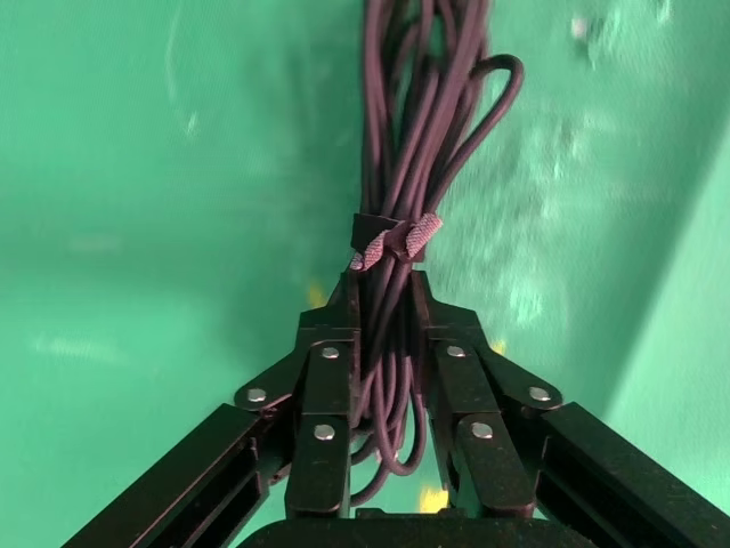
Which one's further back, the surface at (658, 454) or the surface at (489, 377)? It's the surface at (658, 454).
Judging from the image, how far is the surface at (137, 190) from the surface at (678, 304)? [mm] Estimated: 192 millimetres.
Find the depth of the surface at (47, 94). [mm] The camera is 161 millimetres from the surface at (47, 94).
